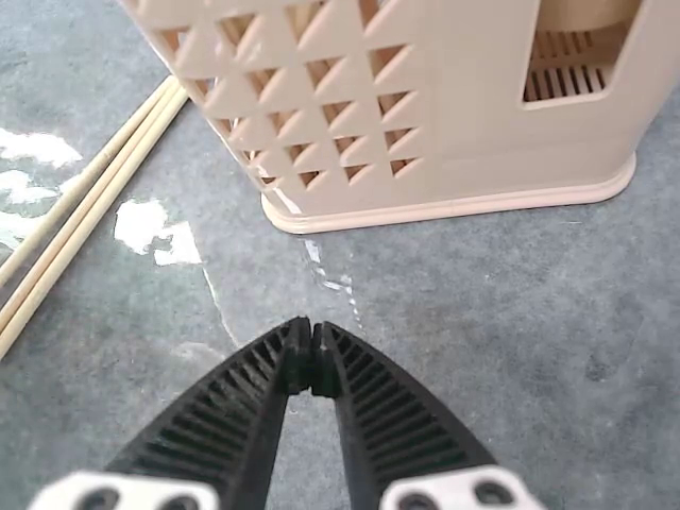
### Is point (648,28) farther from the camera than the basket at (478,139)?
No

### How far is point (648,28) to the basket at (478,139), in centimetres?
5.0 cm

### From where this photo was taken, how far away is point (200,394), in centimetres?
9.7 cm

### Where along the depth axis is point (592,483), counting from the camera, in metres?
0.143 m

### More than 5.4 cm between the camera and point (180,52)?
Yes

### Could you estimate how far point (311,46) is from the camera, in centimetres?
11.2 cm

